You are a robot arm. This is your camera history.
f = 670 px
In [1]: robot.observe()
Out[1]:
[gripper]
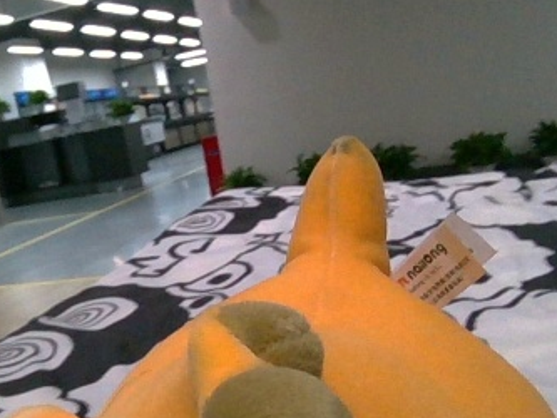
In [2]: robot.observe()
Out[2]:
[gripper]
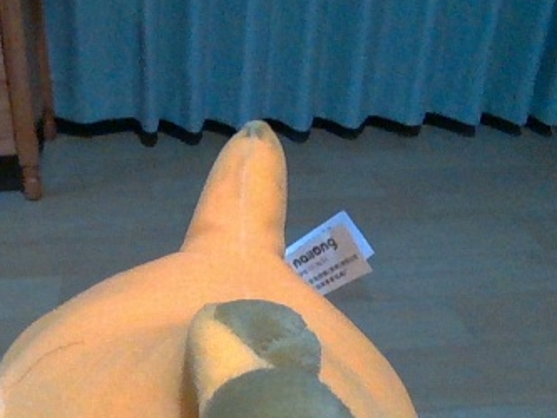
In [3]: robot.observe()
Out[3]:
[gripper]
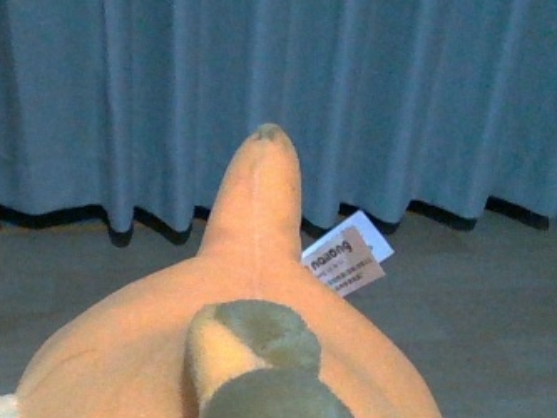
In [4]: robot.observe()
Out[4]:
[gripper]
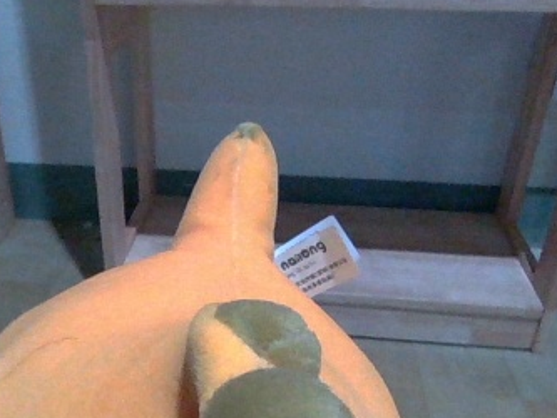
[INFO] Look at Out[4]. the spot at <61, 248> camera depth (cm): 117
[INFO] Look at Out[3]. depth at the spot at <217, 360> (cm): 9
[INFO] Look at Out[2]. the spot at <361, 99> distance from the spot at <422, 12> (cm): 23
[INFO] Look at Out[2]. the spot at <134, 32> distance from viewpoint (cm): 148
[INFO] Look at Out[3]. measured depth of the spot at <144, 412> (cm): 11
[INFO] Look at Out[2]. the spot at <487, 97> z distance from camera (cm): 175
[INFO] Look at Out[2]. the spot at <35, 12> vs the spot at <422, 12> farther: spot at <422, 12>
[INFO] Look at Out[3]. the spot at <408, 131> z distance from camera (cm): 125
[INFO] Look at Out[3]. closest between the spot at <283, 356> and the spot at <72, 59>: spot at <283, 356>
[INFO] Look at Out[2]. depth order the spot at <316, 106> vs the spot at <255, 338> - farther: spot at <316, 106>
